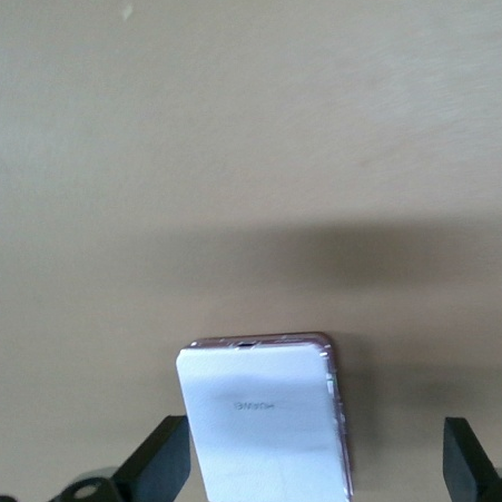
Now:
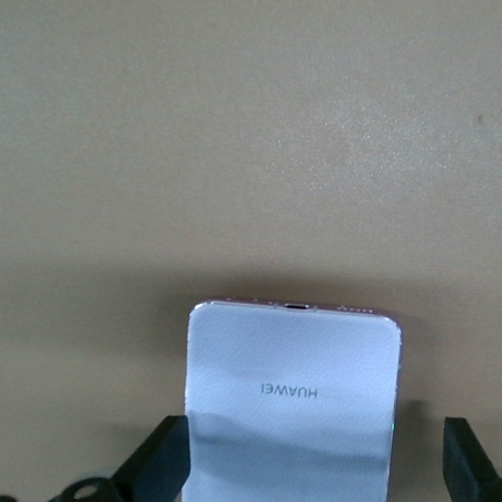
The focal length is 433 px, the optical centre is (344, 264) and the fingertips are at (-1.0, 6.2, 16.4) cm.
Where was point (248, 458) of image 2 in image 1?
[238, 453]
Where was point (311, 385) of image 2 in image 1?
[268, 400]
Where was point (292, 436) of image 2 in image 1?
[263, 437]
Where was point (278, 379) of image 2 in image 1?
[244, 398]
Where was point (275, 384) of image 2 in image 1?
[243, 402]
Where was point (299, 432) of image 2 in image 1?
[268, 433]
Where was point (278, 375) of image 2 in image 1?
[244, 396]
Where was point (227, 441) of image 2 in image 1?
[220, 442]
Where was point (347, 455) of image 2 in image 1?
[305, 447]
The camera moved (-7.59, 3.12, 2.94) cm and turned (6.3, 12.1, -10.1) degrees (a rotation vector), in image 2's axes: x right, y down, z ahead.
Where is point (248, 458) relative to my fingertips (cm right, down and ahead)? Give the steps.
Same point in image 1: (238, 453)
Lens distortion: small
Without the rotation = (238, 453) rotated by (-6.3, -12.1, 10.1) degrees = (83, 499)
Disparity in x = 83 − 248 = -165 px
Pixels from centre = 83 − 344 = -261 px
Depth = (focal length × move right − pixels from centre × move ahead) / disparity = (433 × (-7.59) − (-261) × 2.94) / (-165) = (-3286.47 − (-767.34)) / (-165) = -2519.13 / (-165) = 15.3 cm
Right of the camera = (x − centre x) × depth / focal length = (248 − 344) × 15.3 / 433 = -3.4 cm
Down from the camera = (y − centre y) × depth / focal length = (458 − 264) × 15.3 / 433 = 6.9 cm
Offset = (right, down, depth) − fingertips = (-3.4, 6.9, 15.3) − (-1.0, 6.2, 16.4) = (-2.4, 0.7, -1.1) cm
Would closing now pinch that exact spot? maybe
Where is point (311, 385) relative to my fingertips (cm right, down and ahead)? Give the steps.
Same point in image 1: (268, 400)
Lens distortion: small
Without the rotation = (268, 400) rotated by (-6.3, -12.1, 10.1) degrees = (133, 440)
Disparity in x = 133 − 311 = -178 px
Pixels from centre = 133 − 344 = -211 px
Depth = (focal length × move right − pixels from centre × move ahead) / disparity = (433 × (-7.59) − (-211) × 2.94) / (-178) = (-3286.47 − (-620.34)) / (-178) = -2666.13 / (-178) = 15.0 cm
Right of the camera = (x − centre x) × depth / focal length = (311 − 344) × 15.0 / 433 = -1.1 cm
Down from the camera = (y − centre y) × depth / focal length = (385 − 264) × 15.0 / 433 = 4.2 cm
Offset = (right, down, depth) − fingertips = (-1.1, 4.2, 15.0) − (-1.0, 6.2, 16.4) = (-0.1, -2.0, -1.4) cm
Would closing now pinch that exact spot? no
